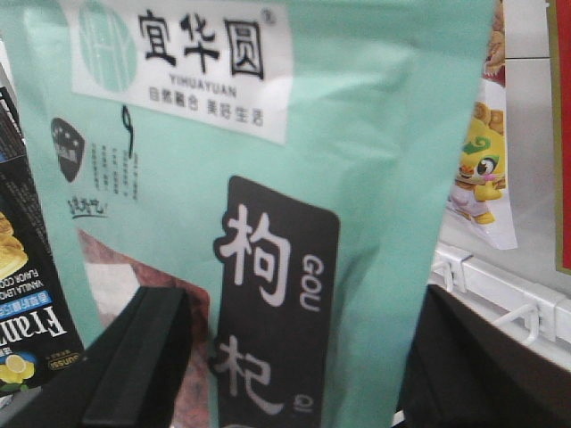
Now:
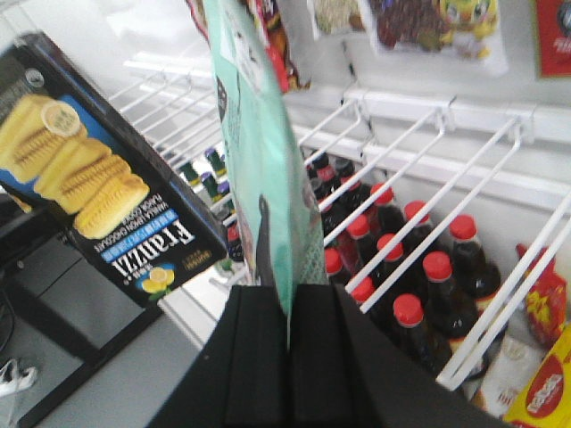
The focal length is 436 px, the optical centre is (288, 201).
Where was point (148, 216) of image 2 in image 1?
[19, 290]
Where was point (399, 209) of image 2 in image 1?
hidden
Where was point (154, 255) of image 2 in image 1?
[16, 339]
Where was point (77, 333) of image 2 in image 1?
hidden
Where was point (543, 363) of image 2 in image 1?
out of view
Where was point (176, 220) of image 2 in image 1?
[48, 306]
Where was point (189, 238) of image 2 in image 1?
[59, 332]
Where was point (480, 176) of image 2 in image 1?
hidden
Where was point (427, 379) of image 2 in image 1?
on the gripper
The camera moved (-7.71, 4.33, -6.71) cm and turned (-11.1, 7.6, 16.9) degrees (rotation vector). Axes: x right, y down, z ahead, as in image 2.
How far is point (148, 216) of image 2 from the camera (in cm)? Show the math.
Same point in image 1: (19, 290)
Lens distortion: small
Without the rotation = (19, 290) rotated by (11.1, -7.6, -16.9) degrees = (-26, 296)
Shift in x = -26 - 148 = -174 px
Pixels from centre = -26 - 288 = -314 px
Depth = (focal length · move right - pixels from centre · move ahead) / shift = (436 · (-7.71) - (-314) · (-6.71)) / (-174) = (-3361.56 - 2106.94) / (-174) = -5468.5 / (-174) = 31.4 cm
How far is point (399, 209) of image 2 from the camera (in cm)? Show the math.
Same point in image 1: hidden, so can't triangulate
Depth by eye ≈ 70.2 cm
